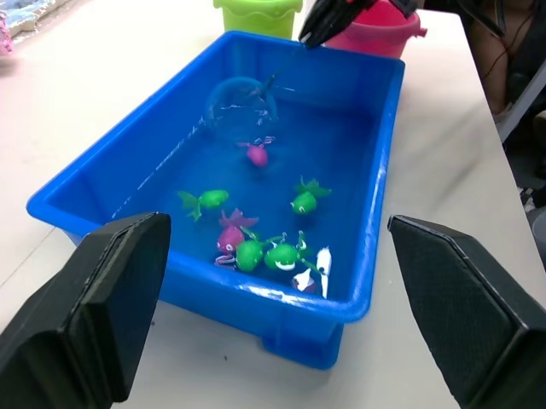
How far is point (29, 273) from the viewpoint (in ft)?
0.829

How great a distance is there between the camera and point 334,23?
315mm

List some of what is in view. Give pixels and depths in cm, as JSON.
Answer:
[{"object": "toy fish", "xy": [255, 152], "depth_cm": 31.1}]

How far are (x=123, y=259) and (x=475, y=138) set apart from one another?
0.451 meters

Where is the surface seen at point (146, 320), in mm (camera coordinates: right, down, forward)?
(-28, 27, 78)

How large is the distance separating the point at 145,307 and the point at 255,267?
0.532 ft

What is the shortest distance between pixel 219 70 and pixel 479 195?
0.302 metres

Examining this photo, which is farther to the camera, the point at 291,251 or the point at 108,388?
the point at 291,251

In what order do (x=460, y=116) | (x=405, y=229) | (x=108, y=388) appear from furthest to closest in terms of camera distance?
(x=460, y=116), (x=405, y=229), (x=108, y=388)

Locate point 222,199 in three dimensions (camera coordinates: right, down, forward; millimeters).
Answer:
(-37, -3, 275)

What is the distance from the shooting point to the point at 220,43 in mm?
360

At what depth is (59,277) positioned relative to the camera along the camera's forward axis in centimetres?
6.2

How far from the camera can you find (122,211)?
0.259m

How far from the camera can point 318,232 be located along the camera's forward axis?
263mm

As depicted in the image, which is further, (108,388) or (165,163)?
(165,163)

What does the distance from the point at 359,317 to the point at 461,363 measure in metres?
0.089

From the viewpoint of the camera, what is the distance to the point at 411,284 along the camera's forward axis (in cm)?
8.9

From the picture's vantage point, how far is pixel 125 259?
0.067m
